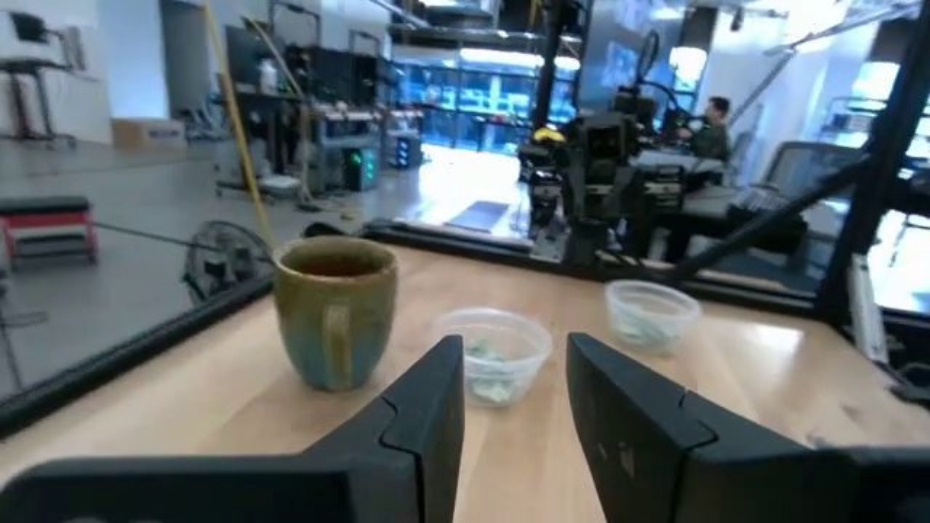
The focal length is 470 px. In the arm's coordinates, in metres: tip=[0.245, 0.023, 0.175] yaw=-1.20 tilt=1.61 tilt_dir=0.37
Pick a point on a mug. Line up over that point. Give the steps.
Mug: at (343, 299)
Spot straight below the gripper: below the picture
Gap right in the picture ≈ -0.095 m
Gap up in the picture ≈ 0.228 m
Picture right, in the arm's axes = (cos(yaw), sin(yaw)) = (cos(-1.20), sin(-1.20)) = (0.362, -0.932)
Picture up, in the arm's axes = (-sin(yaw), cos(yaw)) = (0.932, 0.362)
Move = gap right · picture right + gap up · picture up = -0.095 · (0.362, -0.932) + 0.228 · (0.932, 0.362) = (0.178, 0.171) m
Goal = tip + move = (0.245, 0.023) + (0.178, 0.171) = (0.423, 0.194) m
Distance to move = √(0.178² + 0.171²) = 0.247 m
Already lined up (within 0.02 m)? 0.247 ≥ 0.02, so no
